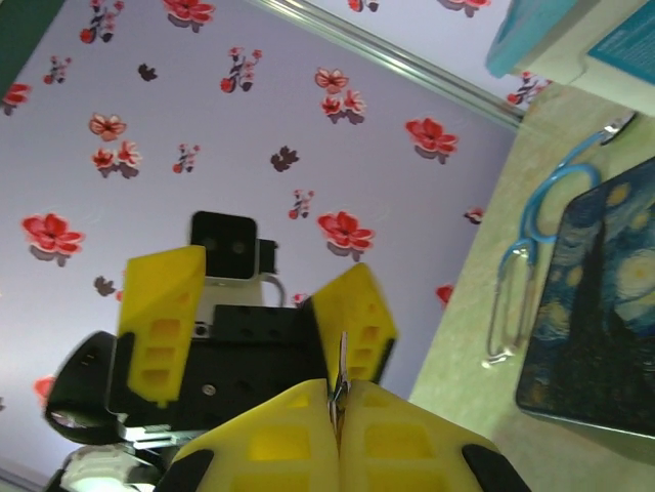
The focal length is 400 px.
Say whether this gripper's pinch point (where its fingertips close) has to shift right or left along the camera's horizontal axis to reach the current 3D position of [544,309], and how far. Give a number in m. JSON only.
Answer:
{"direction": "right", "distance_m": 0.158}

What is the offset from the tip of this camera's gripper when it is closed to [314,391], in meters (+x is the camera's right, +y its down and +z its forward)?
(-0.005, -0.006, -0.008)

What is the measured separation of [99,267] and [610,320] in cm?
79.4

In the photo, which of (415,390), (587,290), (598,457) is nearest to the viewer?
(587,290)

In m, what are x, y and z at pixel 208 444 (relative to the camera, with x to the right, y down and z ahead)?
(-0.020, 0.033, 0.066)

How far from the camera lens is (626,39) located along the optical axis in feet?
1.05

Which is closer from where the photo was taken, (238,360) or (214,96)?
(238,360)

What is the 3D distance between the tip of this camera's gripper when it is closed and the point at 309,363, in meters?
0.13

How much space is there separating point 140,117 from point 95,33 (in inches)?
7.97

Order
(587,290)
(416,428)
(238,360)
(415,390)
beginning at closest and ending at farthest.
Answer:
1. (416,428)
2. (238,360)
3. (587,290)
4. (415,390)

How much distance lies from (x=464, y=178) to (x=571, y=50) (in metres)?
0.49

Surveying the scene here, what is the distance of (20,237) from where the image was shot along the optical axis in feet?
2.43

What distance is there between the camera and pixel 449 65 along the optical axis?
0.81 metres

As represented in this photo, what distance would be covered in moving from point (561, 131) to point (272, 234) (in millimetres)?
521

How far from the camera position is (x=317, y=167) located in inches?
31.98

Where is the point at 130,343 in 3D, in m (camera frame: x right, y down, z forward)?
(-0.070, 0.034, 0.138)

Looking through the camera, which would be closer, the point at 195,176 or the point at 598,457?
the point at 598,457

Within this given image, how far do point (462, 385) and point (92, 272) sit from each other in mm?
677

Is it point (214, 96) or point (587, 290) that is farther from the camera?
point (214, 96)

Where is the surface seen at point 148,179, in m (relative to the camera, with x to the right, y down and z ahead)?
(-0.356, -0.131, 0.779)

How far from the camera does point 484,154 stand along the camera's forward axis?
844mm

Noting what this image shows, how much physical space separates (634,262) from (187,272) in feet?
0.82

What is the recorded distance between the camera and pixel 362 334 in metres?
0.18

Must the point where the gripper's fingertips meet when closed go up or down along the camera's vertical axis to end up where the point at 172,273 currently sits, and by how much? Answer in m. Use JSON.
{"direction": "up", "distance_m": 0.027}

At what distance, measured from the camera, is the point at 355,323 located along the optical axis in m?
0.18

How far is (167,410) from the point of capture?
0.515 ft

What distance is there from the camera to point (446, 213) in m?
0.82
